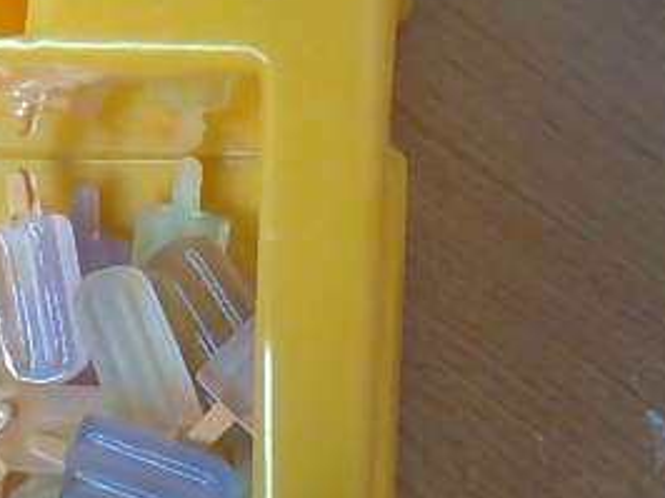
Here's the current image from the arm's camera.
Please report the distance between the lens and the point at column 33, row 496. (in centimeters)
16.0cm
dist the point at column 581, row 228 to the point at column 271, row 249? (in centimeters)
7.8cm
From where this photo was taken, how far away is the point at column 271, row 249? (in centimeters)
8.3cm
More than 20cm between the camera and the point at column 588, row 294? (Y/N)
N
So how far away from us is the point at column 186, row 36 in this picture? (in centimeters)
8.4cm
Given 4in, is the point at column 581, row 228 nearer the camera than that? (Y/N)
N
